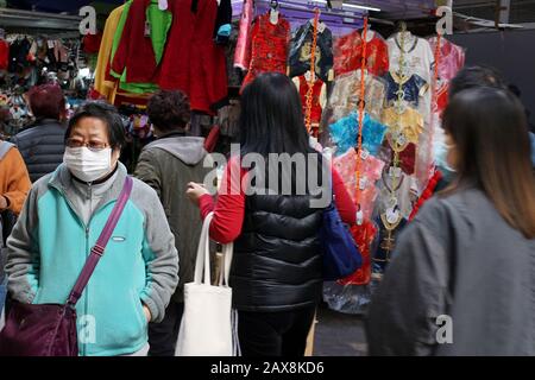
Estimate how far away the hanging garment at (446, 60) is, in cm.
504.3
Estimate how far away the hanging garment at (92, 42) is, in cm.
580.9
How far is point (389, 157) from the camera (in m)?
5.117
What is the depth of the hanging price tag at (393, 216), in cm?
511.7
